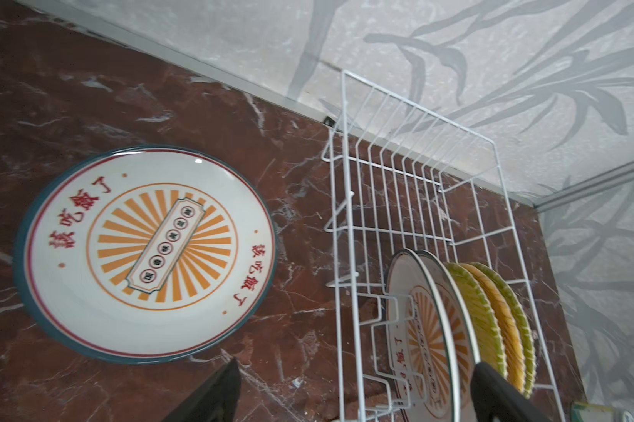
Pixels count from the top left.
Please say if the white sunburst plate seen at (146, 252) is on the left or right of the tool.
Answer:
left
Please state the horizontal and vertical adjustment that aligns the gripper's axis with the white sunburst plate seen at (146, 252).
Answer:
left by 20.4 cm and down by 4.5 cm
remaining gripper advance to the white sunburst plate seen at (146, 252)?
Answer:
15.6 cm
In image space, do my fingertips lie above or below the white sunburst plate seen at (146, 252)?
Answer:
below
